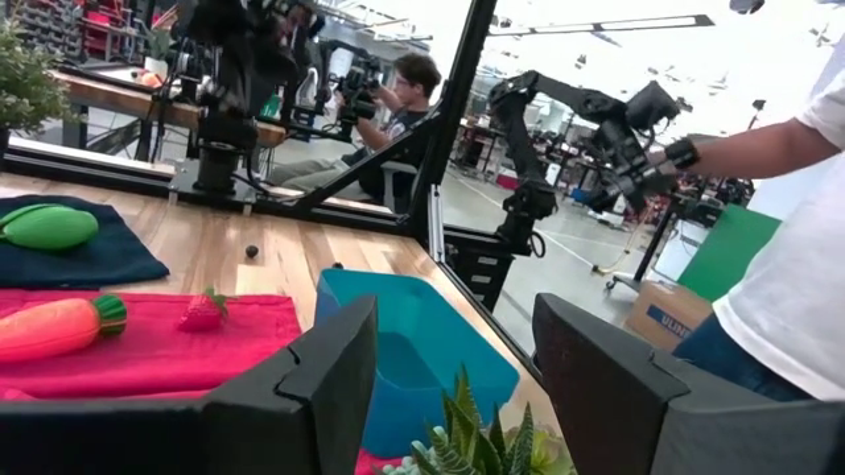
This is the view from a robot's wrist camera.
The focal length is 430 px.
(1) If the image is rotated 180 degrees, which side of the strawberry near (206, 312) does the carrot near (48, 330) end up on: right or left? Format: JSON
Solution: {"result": "right"}
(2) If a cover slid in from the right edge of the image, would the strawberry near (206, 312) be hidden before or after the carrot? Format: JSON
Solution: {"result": "before"}
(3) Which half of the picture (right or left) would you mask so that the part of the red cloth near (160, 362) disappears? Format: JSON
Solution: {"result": "left"}
